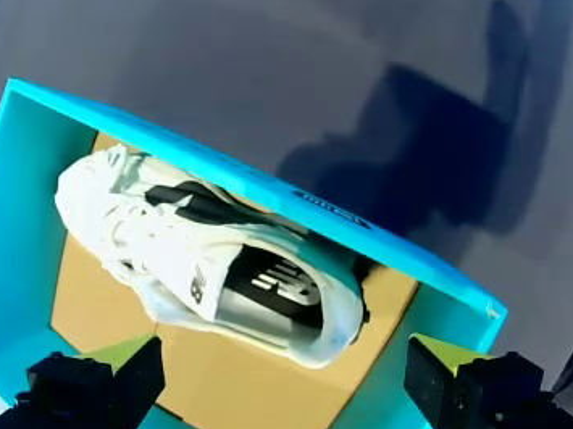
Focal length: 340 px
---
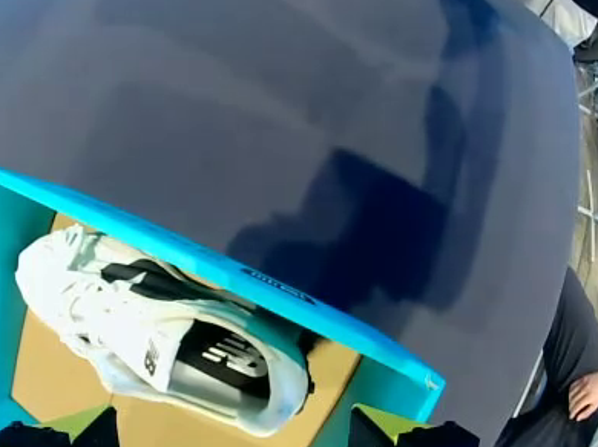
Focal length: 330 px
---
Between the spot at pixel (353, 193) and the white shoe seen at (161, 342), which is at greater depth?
The spot at pixel (353, 193).
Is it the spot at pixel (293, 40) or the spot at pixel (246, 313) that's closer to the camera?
The spot at pixel (246, 313).
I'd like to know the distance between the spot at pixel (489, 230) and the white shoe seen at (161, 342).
33.9cm.
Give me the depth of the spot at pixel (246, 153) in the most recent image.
31.1cm.
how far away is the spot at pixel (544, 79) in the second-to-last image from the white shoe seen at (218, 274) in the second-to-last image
36.0cm.
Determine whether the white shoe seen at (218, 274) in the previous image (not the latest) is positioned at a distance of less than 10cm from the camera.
No.
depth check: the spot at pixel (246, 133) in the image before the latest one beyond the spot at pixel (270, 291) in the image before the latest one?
Yes.
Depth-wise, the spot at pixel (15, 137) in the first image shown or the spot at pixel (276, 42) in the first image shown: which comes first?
The spot at pixel (15, 137) in the first image shown.
